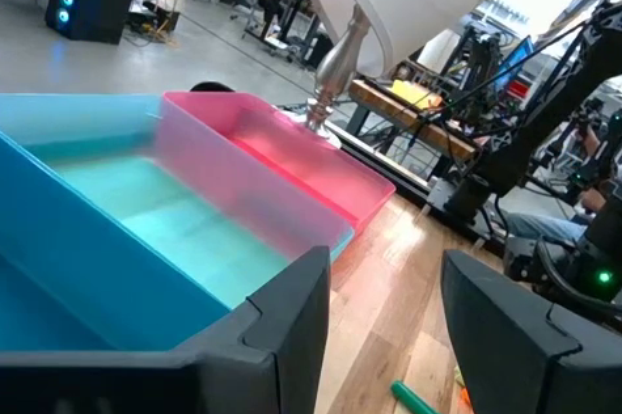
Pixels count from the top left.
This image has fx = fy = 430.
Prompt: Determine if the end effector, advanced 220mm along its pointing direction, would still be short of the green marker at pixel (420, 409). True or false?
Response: false

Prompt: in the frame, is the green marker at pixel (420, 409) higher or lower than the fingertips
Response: lower

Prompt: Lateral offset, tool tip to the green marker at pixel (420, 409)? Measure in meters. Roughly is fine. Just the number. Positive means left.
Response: -0.04

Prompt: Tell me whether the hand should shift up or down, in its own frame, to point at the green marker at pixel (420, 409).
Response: down

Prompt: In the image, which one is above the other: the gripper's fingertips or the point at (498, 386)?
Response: the gripper's fingertips

